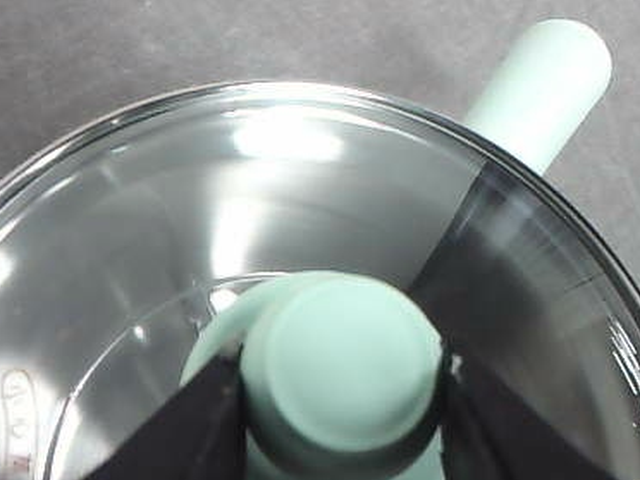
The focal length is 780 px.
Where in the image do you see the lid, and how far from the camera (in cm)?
column 90, row 264, 17.0 centimeters
